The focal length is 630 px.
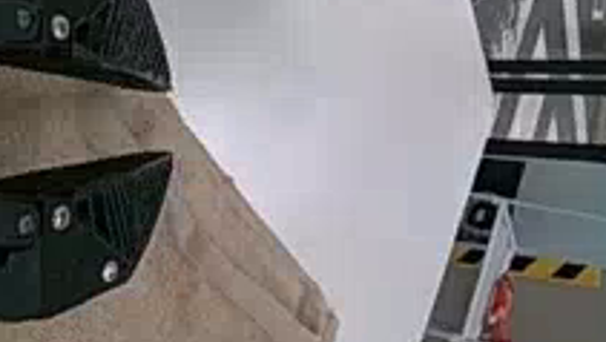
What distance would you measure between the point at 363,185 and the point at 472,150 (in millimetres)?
267

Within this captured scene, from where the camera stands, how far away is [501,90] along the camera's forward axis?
2.276m

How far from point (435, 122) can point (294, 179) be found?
24.8 cm

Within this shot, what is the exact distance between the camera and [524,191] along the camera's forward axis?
264.0cm

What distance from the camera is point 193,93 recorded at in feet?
1.095

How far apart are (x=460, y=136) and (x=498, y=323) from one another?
151.0cm

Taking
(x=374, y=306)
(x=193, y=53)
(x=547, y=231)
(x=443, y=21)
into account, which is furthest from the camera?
(x=547, y=231)

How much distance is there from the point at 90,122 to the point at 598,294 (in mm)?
2264

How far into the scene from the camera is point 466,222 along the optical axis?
2602mm

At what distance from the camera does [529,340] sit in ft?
7.057

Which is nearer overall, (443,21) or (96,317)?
(96,317)

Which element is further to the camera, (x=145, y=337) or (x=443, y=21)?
(x=443, y=21)

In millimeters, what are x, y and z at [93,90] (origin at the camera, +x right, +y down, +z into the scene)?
(-88, -35, 276)

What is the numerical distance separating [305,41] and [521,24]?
13.197 feet

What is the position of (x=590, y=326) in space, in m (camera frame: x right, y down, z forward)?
(0.996, 0.539, 2.099)

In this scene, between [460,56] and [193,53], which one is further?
[460,56]

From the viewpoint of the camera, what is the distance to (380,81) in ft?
1.681

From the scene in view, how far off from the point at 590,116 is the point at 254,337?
5.660m

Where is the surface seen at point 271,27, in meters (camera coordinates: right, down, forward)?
(-0.019, -0.089, 0.383)

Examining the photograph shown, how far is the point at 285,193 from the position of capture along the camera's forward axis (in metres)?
0.411

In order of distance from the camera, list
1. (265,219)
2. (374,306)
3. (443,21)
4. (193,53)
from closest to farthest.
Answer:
(193,53) → (265,219) → (374,306) → (443,21)

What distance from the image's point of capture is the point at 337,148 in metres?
0.460

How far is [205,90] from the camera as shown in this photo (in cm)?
34.2
